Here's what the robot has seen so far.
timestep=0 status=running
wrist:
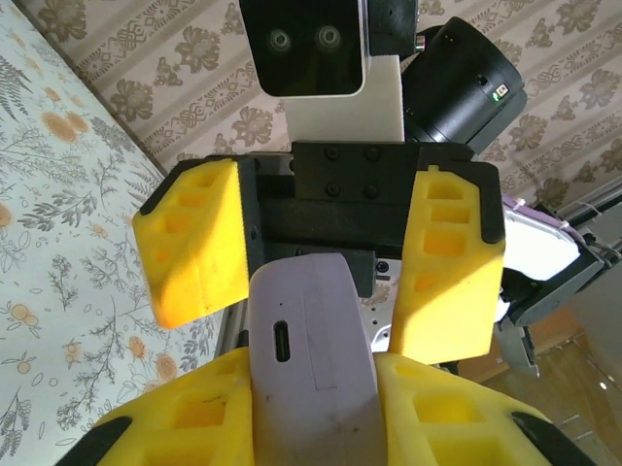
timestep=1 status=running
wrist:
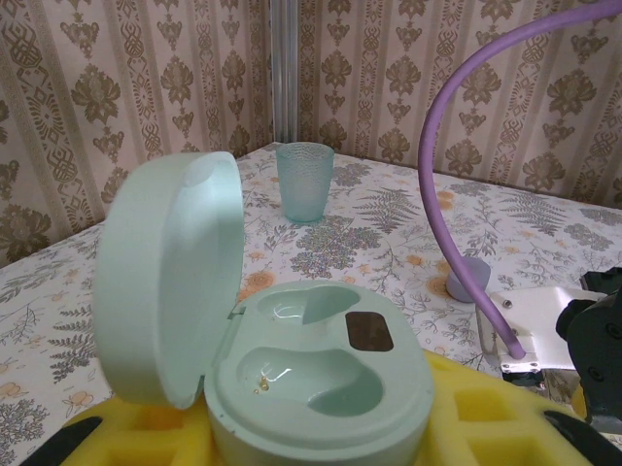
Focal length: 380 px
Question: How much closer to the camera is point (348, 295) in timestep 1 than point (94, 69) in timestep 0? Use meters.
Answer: 0.489

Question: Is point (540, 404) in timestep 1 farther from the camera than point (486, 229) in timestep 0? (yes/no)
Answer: No

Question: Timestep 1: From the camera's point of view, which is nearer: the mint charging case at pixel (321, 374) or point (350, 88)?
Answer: mint charging case at pixel (321, 374)

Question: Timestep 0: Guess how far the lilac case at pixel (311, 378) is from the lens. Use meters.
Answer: 0.071

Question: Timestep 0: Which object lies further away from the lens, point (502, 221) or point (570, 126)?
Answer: point (570, 126)

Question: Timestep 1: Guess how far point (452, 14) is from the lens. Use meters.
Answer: 0.642

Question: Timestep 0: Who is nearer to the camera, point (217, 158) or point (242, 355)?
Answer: point (242, 355)

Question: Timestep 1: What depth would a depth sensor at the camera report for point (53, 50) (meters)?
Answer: 0.432

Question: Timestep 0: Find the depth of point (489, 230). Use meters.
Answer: 0.101

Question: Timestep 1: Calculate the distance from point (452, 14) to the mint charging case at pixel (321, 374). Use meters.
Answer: 0.738

